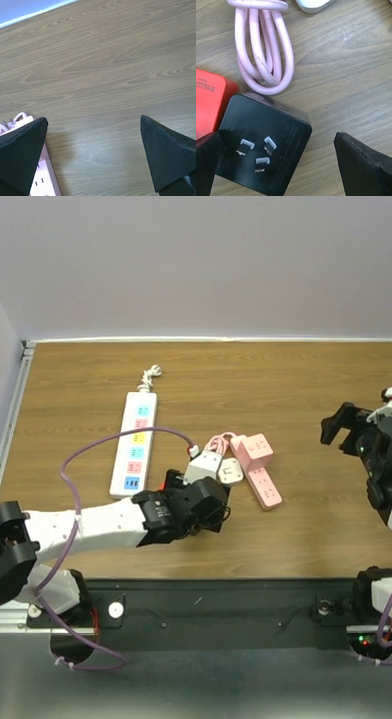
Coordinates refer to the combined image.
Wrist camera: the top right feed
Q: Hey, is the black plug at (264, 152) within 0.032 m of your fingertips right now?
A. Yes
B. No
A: A. Yes
